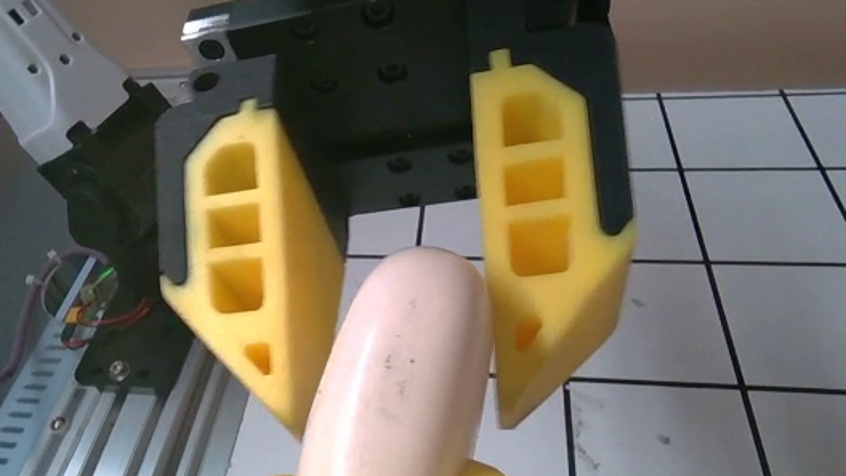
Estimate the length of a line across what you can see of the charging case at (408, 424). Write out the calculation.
Actual span ≈ 2.2 cm
Edges: (315, 396), (473, 445)
Span in pixels = √((473 - 315)² + (445 - 396)²) = 165 px
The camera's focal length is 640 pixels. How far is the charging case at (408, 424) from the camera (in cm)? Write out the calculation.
Distance from the camera = focal length × actual span / span in pixels = 640 × 2.2 / 165 = 8.5 cm
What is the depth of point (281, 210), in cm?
12.1
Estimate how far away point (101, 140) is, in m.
0.35
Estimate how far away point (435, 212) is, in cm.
50.3
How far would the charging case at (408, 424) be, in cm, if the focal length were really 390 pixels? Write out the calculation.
Distance from the camera = focal length × actual span / span in pixels = 390 × 2.2 / 165 = 5.2 cm
